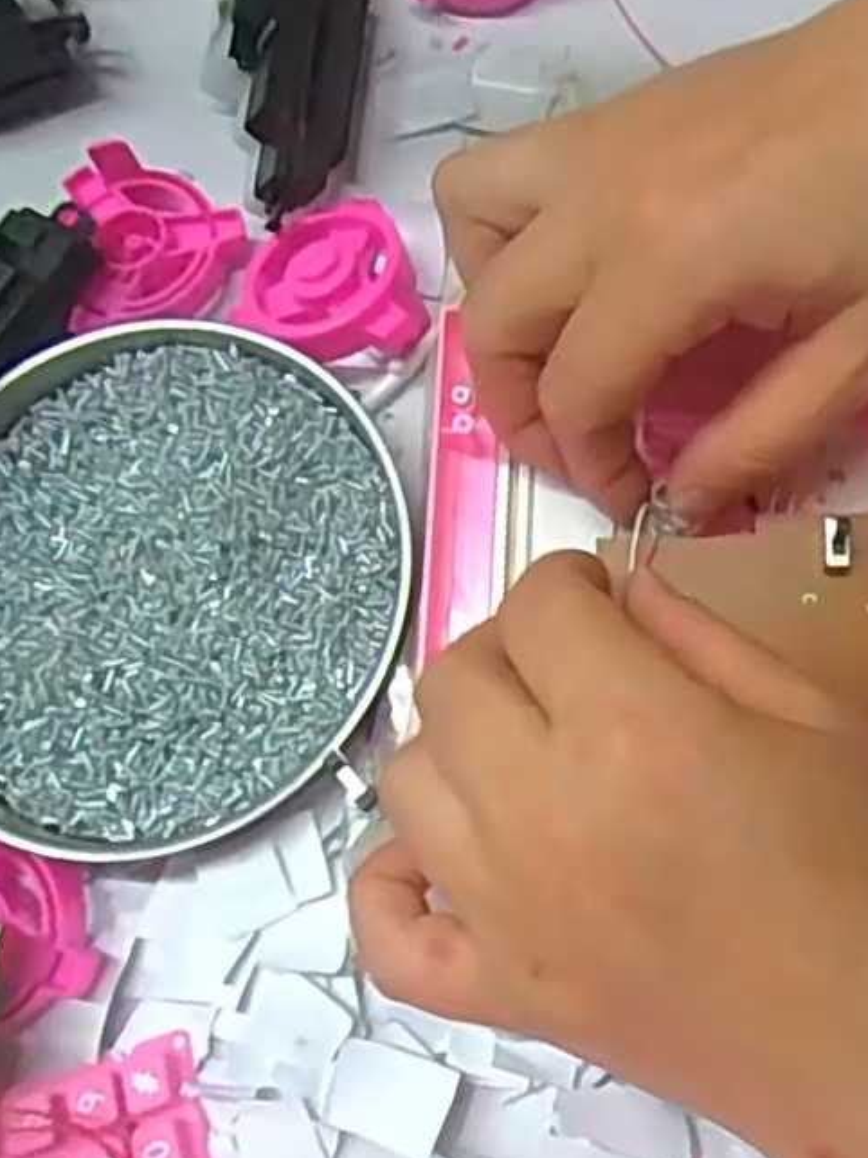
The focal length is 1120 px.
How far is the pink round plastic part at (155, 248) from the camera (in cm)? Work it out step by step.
Endpoints: (117, 139), (117, 324)
Physical size ≈ 5.3 cm
Size in pixels = 324 − 139 = 185 px
Distance from the camera = focal length × physical size ÷ size in pixels = 1120 × 5.3 ÷ 185 = 32.1 cm
